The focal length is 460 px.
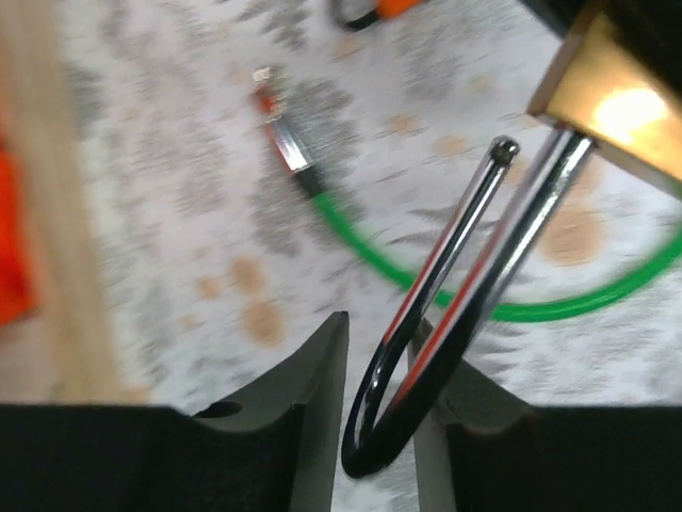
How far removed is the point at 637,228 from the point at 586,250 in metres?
0.032

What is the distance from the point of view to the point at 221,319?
399 millimetres

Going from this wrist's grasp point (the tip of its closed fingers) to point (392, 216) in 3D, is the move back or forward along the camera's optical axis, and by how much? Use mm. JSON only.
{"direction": "forward", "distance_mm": 171}

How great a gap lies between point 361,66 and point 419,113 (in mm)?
49

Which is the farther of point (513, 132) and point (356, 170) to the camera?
point (356, 170)

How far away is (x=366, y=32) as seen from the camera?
0.295m

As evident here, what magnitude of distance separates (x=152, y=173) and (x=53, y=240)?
0.087 meters

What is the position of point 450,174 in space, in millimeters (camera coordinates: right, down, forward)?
(73, -54, 298)

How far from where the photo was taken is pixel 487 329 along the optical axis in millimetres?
315

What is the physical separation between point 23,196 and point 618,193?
40.9 cm

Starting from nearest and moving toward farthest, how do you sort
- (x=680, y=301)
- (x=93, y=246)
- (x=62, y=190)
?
(x=680, y=301)
(x=62, y=190)
(x=93, y=246)

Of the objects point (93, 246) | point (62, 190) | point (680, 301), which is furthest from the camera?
point (93, 246)

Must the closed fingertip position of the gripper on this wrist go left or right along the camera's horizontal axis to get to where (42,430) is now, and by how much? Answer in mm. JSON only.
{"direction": "left", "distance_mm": 34}

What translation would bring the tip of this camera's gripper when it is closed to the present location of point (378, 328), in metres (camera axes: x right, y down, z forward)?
(0.017, 0.034, 0.197)

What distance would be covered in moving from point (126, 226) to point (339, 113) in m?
0.217

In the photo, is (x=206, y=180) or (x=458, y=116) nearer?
(x=458, y=116)

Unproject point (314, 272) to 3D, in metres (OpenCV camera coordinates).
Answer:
(-0.019, 0.013, 0.354)

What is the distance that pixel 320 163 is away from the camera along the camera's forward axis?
330mm

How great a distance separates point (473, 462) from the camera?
49 millimetres

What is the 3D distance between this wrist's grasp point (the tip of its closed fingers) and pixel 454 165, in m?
0.179

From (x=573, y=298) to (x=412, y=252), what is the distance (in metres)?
0.112

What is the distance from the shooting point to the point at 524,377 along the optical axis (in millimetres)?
314

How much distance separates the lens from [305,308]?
366mm

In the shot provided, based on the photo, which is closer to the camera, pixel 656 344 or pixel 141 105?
pixel 656 344

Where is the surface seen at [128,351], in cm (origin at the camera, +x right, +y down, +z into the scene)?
(-18.9, 8.6, 42.7)

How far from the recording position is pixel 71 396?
40.3 centimetres

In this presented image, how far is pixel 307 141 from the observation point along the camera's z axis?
32.9 cm
